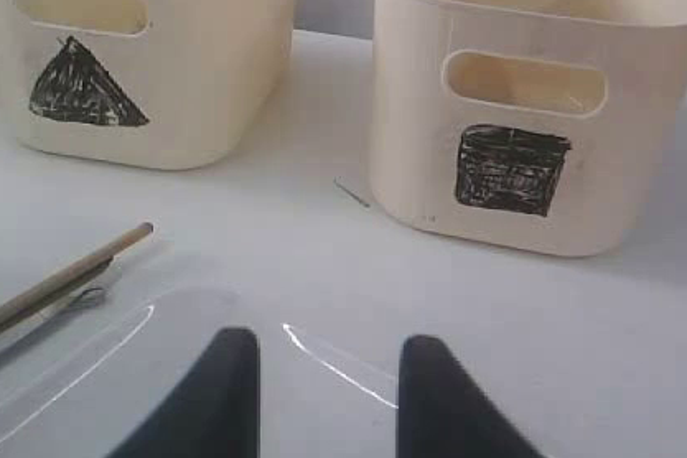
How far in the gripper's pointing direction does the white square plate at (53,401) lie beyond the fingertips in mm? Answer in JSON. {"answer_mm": 175}
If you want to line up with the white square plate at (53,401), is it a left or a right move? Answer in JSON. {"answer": "left"}
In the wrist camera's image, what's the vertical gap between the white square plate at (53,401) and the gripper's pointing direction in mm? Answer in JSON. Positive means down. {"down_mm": 128}
